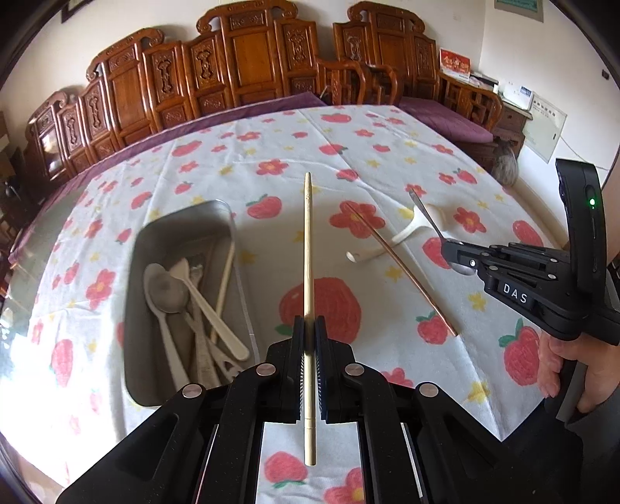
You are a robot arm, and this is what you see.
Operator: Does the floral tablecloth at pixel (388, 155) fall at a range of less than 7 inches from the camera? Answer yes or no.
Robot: No
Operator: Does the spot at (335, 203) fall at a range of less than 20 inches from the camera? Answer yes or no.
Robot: Yes
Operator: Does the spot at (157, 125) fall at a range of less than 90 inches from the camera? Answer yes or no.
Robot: Yes
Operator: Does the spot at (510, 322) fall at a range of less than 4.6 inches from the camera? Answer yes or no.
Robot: No
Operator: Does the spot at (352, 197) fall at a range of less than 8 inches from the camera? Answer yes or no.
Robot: No
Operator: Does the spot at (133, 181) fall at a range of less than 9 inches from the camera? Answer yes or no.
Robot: No
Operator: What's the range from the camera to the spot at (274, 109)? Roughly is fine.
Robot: 35 inches
